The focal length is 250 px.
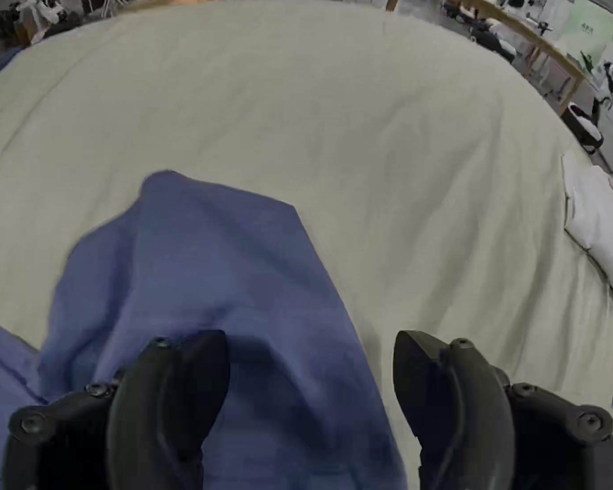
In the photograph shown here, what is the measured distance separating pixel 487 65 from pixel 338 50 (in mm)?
400

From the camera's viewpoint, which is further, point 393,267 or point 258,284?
point 393,267

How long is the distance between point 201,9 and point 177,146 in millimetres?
438

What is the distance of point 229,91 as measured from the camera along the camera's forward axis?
198mm

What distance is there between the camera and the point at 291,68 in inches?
8.82

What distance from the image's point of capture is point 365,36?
297mm

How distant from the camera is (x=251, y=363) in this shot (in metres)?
0.105

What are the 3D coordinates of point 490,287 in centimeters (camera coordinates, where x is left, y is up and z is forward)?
(-12.7, -3.3, 14.5)

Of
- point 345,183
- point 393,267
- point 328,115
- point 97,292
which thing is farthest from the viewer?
point 328,115

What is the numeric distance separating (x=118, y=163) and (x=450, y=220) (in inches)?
10.07

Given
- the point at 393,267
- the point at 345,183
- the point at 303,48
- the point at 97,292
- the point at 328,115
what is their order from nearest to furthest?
the point at 97,292 < the point at 393,267 < the point at 345,183 < the point at 328,115 < the point at 303,48

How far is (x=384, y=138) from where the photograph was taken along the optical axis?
0.625ft

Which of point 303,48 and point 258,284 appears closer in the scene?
point 258,284

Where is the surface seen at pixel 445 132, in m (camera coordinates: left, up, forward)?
(-0.137, 0.108, 0.208)

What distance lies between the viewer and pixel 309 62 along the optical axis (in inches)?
9.21

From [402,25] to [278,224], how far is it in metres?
0.552

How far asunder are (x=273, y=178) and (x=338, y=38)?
285mm

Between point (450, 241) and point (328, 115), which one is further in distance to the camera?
point (328, 115)

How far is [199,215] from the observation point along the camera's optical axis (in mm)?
126

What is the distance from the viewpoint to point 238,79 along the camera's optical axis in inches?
8.15

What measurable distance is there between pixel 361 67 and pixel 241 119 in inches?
6.71

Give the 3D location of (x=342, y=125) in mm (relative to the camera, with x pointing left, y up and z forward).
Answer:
(-30, 97, 191)

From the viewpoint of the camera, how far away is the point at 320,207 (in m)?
0.157
